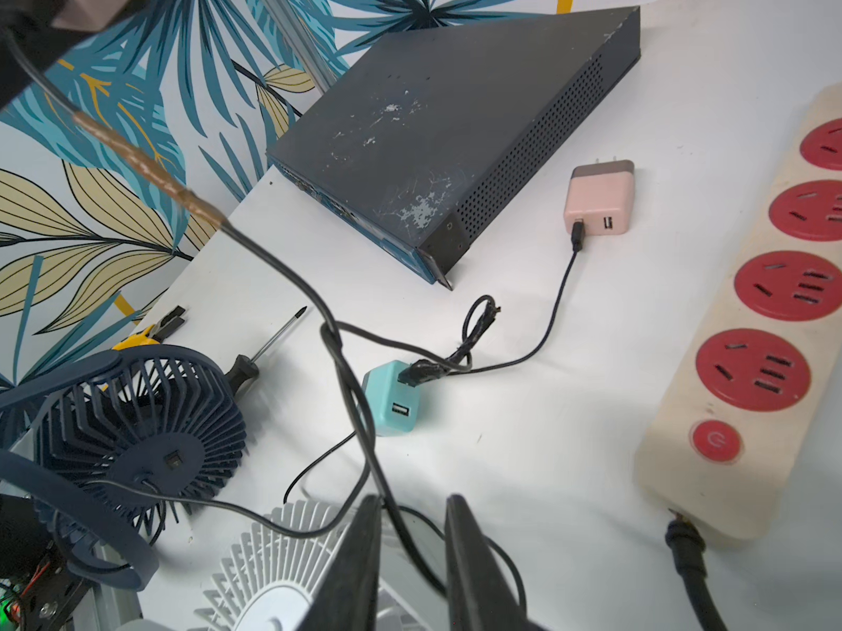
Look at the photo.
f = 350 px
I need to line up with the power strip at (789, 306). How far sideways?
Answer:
17.1 cm to the right
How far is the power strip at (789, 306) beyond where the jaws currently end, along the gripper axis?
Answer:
8.3 cm
